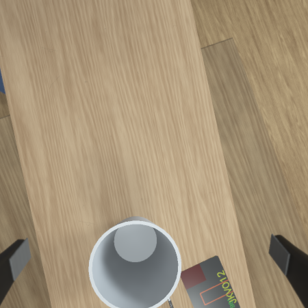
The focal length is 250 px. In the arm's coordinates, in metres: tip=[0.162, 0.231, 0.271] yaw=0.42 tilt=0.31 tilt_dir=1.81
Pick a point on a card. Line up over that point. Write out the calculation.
Card: pixel (211, 293)
Going straight down, the gripper lands at: (140, 195)
Offset right in the picture ~ 0.088 m
Offset up in the picture ~ -0.125 m
Picture right, in the arm's axes = (cos(yaw), sin(yaw)) = (cos(0.42), sin(0.42)) = (0.913, 0.408)
Picture up, in the arm's axes = (-sin(yaw), cos(yaw)) = (-0.408, 0.913)
Move = offset right * picture right + offset up * picture up = 0.088 * (0.913, 0.408) + (-0.125) * (-0.408, 0.913) = (0.131, -0.078) m
New position = tip + move = (0.162, 0.231) + (0.131, -0.078) = (0.293, 0.153) m
Distance to move = sqrt(0.131**2 + (-0.078)**2) = 0.152 m
Lined up before moving (within 0.02 m)? 0.152 >= 0.02, so no
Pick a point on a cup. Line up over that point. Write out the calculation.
Cup: pixel (135, 266)
Going straight down, the gripper lands at: (140, 195)
Offset right in the picture ~ -0.008 m
Offset up in the picture ~ -0.082 m
Picture right, in the arm's axes = (cos(yaw), sin(yaw)) = (cos(0.42), sin(0.42)) = (0.913, 0.408)
Picture up, in the arm's axes = (-sin(yaw), cos(yaw)) = (-0.408, 0.913)
Move = offset right * picture right + offset up * picture up = -0.008 * (0.913, 0.408) + (-0.082) * (-0.408, 0.913) = (0.026, -0.078) m
New position = tip + move = (0.162, 0.231) + (0.026, -0.078) = (0.188, 0.153) m
Distance to move = sqrt(0.026**2 + (-0.078)**2) = 0.082 m
Lined up before moving (within 0.02 m)? 0.082 >= 0.02, so no
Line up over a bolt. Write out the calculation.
Bolt: pixel (171, 305)
Going straight down, the gripper lands at: (140, 195)
Offset right in the picture ~ 0.036 m
Offset up in the picture ~ -0.134 m
Picture right, in the arm's axes = (cos(yaw), sin(yaw)) = (cos(0.42), sin(0.42)) = (0.913, 0.408)
Picture up, in the arm's axes = (-sin(yaw), cos(yaw)) = (-0.408, 0.913)
Move = offset right * picture right + offset up * picture up = 0.036 * (0.913, 0.408) + (-0.134) * (-0.408, 0.913) = (0.088, -0.108) m
New position = tip + move = (0.162, 0.231) + (0.088, -0.108) = (0.250, 0.123) m
Distance to move = sqrt(0.088**2 + (-0.108)**2) = 0.139 m
Lined up before moving (within 0.02 m)? 0.139 >= 0.02, so no
